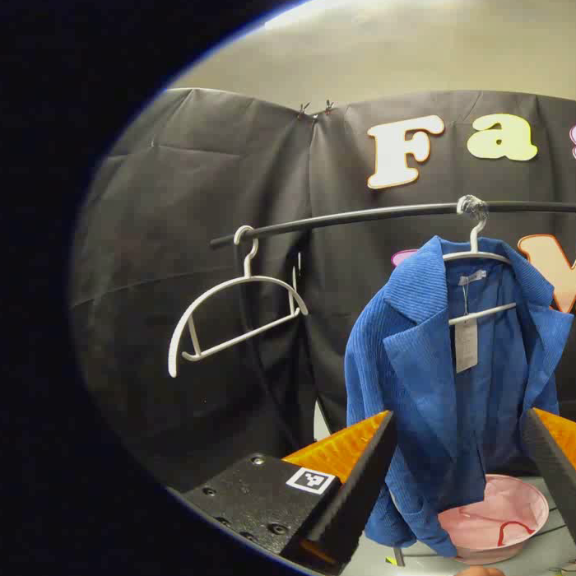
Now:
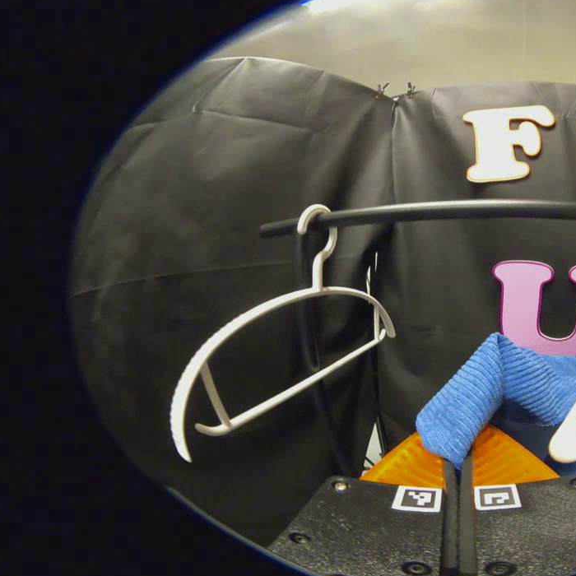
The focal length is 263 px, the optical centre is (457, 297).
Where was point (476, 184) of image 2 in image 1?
[374, 190]
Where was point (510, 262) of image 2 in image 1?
[404, 251]
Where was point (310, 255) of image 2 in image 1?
[243, 257]
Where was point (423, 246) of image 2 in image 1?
[335, 244]
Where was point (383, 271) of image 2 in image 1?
[306, 269]
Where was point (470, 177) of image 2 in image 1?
[370, 184]
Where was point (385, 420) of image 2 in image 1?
[324, 401]
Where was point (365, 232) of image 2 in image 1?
[288, 237]
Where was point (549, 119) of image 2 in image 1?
[439, 127]
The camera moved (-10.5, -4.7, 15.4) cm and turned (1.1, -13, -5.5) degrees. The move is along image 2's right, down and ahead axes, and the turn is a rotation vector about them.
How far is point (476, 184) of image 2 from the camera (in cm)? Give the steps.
Match in image 1: (374, 190)
Lens distortion: too large to triangulate
Estimated depth ≈ 67.1 cm
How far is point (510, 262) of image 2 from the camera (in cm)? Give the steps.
Match in image 1: (404, 251)
Lens distortion: too large to triangulate
Estimated depth ≈ 64.9 cm
